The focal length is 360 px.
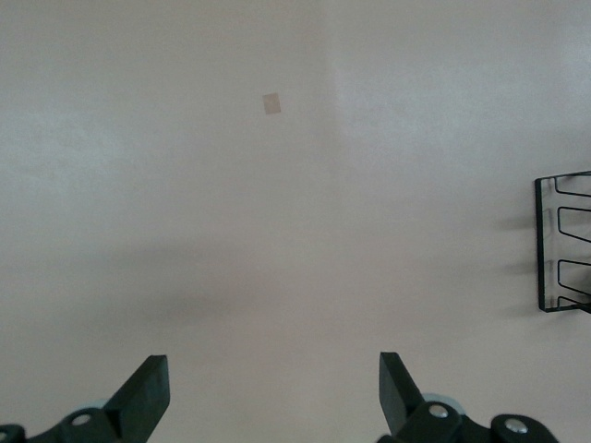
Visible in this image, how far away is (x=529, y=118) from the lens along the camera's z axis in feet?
1.84

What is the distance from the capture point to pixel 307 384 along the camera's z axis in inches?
24.28

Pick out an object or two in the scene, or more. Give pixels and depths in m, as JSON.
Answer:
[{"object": "holder", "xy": [565, 245], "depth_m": 0.590}]

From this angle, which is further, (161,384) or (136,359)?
(136,359)

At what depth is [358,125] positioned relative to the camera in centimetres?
55.6

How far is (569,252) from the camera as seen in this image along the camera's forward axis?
1.942 ft

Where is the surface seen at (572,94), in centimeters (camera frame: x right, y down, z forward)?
(43.0, -20.5, 55.5)

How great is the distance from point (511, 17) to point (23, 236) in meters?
0.83

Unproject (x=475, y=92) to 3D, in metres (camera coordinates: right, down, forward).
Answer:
(0.275, -0.207, 0.552)

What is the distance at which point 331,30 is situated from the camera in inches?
21.06

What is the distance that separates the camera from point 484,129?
0.56 metres

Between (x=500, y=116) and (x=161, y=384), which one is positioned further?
(x=500, y=116)

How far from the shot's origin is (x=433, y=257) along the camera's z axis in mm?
589

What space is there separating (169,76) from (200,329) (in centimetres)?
40.6

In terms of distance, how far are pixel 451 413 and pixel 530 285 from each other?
610 millimetres

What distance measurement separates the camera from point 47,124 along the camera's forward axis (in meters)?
0.55

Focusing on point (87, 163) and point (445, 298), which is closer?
point (87, 163)

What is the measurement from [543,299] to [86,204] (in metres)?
0.77
